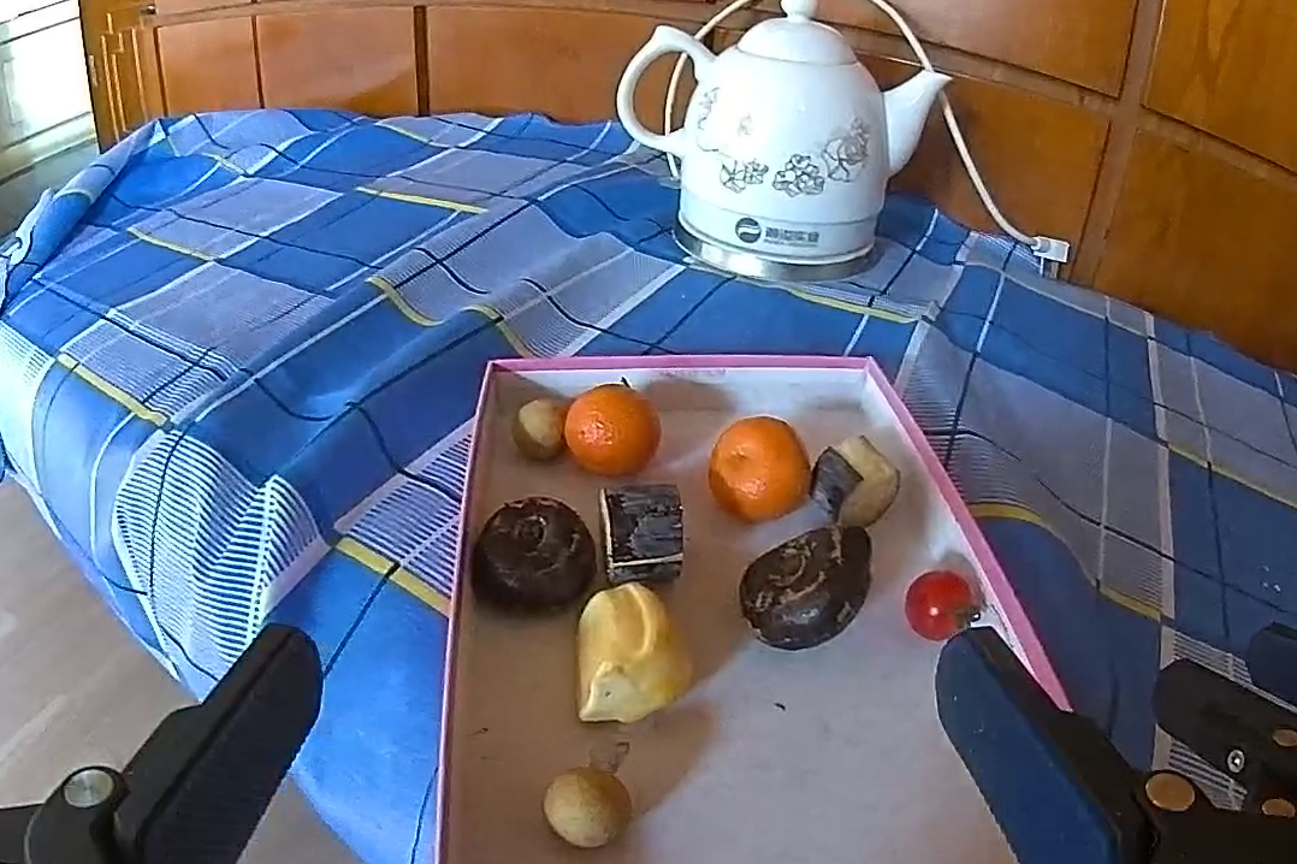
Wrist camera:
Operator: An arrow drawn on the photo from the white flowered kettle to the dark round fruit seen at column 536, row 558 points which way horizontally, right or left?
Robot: Left
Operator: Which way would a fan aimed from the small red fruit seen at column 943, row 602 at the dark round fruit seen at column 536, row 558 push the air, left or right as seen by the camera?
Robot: Left
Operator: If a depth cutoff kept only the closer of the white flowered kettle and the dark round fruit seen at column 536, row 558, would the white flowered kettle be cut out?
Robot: Yes
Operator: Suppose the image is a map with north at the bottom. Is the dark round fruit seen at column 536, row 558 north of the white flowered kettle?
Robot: Yes
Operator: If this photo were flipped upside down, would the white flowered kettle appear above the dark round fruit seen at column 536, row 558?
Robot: No
